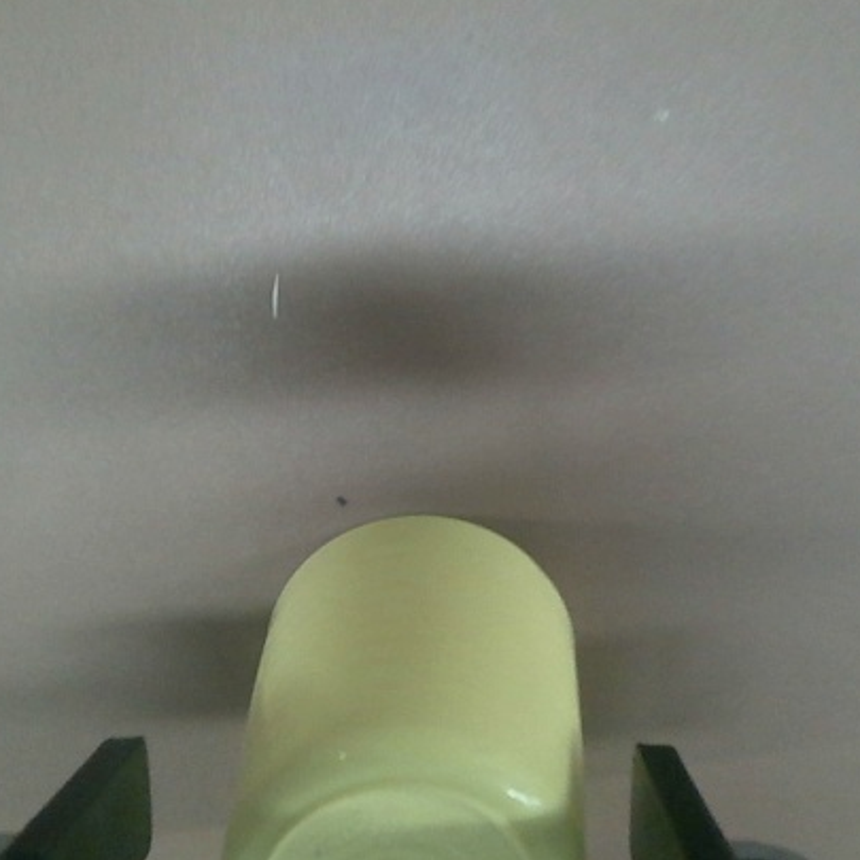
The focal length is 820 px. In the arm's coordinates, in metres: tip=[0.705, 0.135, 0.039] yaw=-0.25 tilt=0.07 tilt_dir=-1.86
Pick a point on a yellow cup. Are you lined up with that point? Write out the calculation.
Yellow cup: pixel (402, 833)
Spot straight below the gripper: (399, 763)
Error right in the picture ≈ 0.003 m
Error up in the picture ≈ 0.016 m, after correcting for the viewing angle (in raw pixels, the point is below the landing spot)
Picture right, in the arm's axes = (cos(yaw), sin(yaw)) = (cos(-0.25), sin(-0.25)) = (0.969, -0.247)
Picture up, in the arm's axes = (-sin(yaw), cos(yaw)) = (0.247, 0.969)
Move = error right × picture right + error up × picture up = 0.003 × (0.969, -0.247) + 0.016 × (0.247, 0.969) = (0.007, 0.015) m
Target = tip + move = (0.705, 0.135) + (0.007, 0.015) = (0.712, 0.150) m
Distance to move = √(0.007² + 0.015²) = 0.017 m
Lined up (within 0.02 m)? 0.017 < 0.02, so yes
